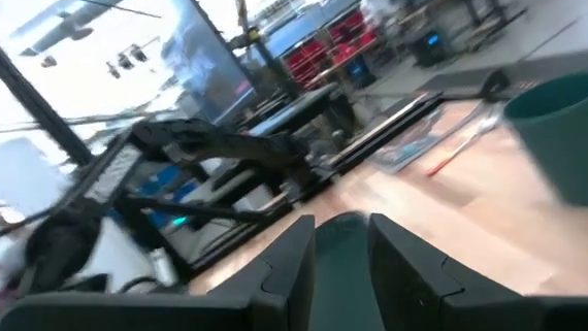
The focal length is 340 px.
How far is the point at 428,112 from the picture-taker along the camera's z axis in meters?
0.79

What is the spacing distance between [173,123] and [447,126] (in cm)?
50.4

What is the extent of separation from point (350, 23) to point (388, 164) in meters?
4.87

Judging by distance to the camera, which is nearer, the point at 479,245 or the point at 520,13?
the point at 479,245

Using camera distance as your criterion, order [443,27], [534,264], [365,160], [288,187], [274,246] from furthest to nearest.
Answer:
1. [443,27]
2. [288,187]
3. [365,160]
4. [534,264]
5. [274,246]

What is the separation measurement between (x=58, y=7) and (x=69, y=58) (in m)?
0.59

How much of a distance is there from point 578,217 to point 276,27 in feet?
16.54

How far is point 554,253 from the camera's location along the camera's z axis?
0.28m

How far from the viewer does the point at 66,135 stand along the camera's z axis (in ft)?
2.39

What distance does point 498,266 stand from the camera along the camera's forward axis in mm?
303

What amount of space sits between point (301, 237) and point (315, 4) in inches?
210.76

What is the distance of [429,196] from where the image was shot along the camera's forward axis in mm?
478

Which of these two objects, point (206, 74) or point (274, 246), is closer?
point (274, 246)

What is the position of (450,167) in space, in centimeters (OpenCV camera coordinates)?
(24.5, 0.3, 51.2)

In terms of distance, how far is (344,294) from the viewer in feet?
1.34

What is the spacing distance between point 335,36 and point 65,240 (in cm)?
517.5

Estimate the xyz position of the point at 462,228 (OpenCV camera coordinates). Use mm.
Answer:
(196, 73, 377)

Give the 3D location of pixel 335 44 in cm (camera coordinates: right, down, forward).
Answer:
(63.6, -181.5, 505.2)

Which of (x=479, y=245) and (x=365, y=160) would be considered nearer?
(x=479, y=245)

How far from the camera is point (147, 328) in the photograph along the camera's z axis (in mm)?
35

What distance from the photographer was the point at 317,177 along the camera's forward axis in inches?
31.88

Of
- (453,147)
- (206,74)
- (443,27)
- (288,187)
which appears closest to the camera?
(453,147)

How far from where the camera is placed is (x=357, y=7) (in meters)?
4.96
